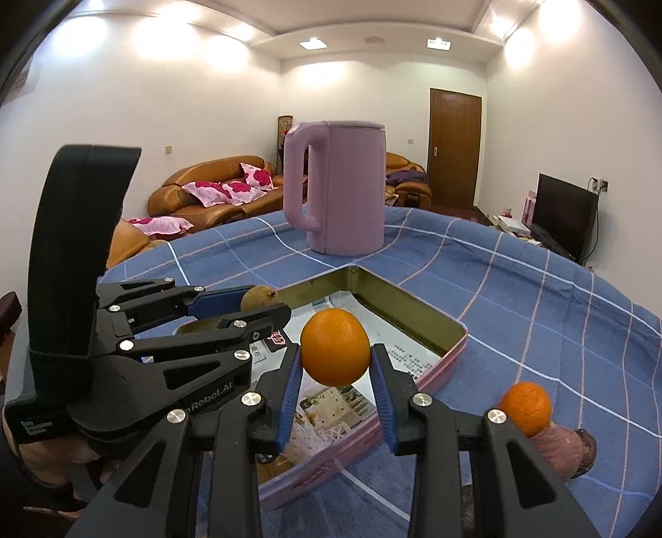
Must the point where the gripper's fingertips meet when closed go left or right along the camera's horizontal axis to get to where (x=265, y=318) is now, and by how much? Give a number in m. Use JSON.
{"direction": "left", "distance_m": 0.042}

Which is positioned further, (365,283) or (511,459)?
(365,283)

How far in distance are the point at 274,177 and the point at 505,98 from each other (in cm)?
349.0

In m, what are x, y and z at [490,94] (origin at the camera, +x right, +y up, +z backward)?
(2.428, 2.946, -2.535)

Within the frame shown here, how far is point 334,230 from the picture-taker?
39.2cm

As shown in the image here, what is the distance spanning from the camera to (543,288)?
10.64 inches

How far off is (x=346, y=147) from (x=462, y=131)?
424.1 centimetres

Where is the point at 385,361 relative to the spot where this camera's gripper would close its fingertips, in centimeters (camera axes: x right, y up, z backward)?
(2.1, 0.5, 2.8)

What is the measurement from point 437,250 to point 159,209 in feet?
8.025

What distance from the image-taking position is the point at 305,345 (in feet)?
0.371

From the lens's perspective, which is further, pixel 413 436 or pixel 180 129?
pixel 180 129

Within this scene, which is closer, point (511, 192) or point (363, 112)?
point (511, 192)

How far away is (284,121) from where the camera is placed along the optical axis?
3.810m

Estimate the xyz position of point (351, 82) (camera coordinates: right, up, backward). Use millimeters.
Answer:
(297, 3375, -3259)

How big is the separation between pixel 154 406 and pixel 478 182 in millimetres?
4642

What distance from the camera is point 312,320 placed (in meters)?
0.122

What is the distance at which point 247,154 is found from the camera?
10.804 ft

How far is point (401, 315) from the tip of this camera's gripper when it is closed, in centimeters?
13.4

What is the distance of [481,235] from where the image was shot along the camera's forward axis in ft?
1.171

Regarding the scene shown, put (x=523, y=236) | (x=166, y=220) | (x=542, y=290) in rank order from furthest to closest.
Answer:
(x=523, y=236), (x=166, y=220), (x=542, y=290)

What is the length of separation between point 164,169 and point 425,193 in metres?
3.119

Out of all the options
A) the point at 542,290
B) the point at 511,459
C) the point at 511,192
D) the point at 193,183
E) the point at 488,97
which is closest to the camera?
the point at 511,459

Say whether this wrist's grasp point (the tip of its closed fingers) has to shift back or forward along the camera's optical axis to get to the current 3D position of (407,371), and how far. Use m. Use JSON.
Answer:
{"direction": "forward", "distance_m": 0.075}

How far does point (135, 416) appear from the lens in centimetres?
5.4

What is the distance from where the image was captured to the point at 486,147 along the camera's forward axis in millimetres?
3088

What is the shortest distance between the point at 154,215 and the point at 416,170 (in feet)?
11.223

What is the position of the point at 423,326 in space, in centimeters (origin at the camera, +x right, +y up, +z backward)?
(8.4, -3.9, -22.4)
